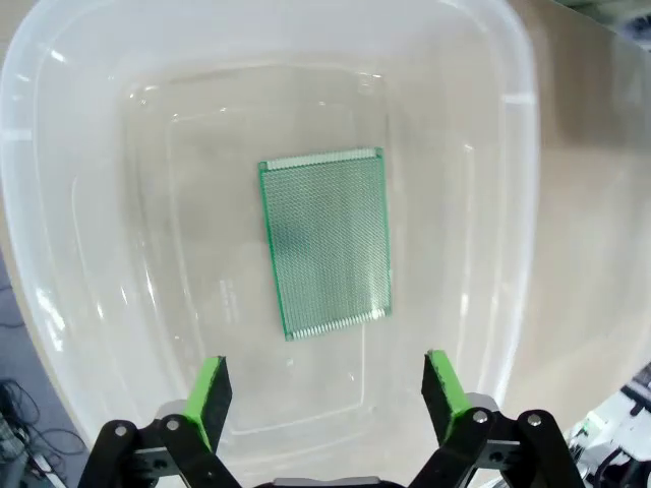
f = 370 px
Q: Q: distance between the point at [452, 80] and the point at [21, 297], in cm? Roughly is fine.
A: Looks like 33 centimeters.
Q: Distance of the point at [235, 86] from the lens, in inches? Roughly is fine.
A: Close to 8 inches.
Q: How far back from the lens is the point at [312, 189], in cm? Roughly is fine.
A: I'd estimate 22 centimeters.
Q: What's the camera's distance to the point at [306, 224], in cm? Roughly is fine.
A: Roughly 23 centimeters from the viewpoint.
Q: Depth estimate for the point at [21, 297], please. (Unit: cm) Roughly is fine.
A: I'd say 18 centimeters.
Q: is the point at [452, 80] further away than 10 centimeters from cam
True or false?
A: True.
